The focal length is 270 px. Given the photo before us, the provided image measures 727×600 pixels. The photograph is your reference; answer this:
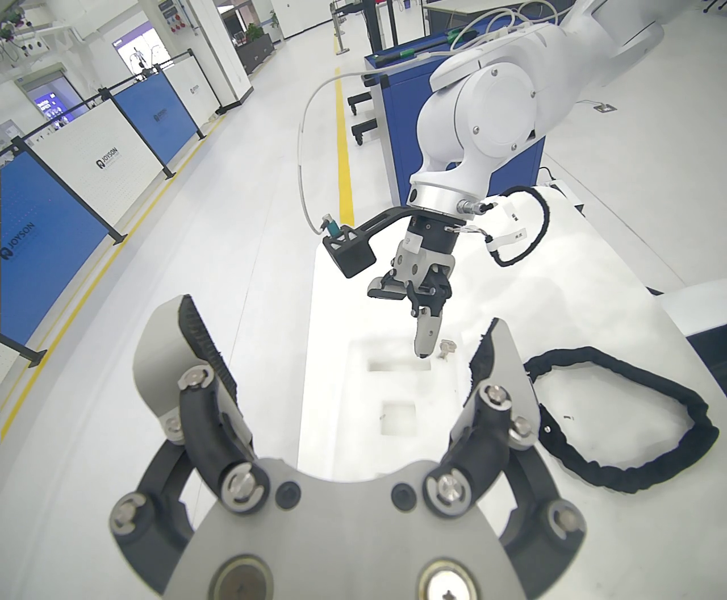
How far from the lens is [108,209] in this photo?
8.844ft

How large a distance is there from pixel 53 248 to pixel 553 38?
3.31 m

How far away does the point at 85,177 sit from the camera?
8.134 feet

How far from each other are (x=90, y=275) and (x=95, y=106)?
195.8cm

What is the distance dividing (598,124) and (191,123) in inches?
201.91

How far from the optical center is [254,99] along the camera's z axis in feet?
16.53

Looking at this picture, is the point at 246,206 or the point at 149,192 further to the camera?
the point at 149,192

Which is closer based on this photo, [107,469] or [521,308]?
[521,308]

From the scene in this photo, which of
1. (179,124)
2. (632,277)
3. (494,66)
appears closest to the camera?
(494,66)

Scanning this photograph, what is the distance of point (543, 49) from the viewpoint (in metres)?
0.21

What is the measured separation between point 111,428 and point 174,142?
403.0 cm

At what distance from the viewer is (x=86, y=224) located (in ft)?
7.99

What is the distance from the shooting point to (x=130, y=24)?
3.94m

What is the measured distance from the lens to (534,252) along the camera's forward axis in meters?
0.53

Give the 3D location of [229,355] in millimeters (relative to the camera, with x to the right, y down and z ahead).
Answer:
(-604, 260, 1380)

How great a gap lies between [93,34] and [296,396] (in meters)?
6.78

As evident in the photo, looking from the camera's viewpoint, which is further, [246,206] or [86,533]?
[246,206]

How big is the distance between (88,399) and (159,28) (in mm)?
5863

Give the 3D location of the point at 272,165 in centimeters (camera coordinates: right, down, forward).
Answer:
(-77.8, -143.7, 275.9)

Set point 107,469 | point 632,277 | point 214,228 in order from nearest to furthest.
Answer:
point 632,277
point 107,469
point 214,228

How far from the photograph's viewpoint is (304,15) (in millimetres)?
5317

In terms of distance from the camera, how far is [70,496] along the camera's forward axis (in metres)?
1.15

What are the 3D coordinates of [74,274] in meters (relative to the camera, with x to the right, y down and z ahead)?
(-2.455, -0.272, 2.292)
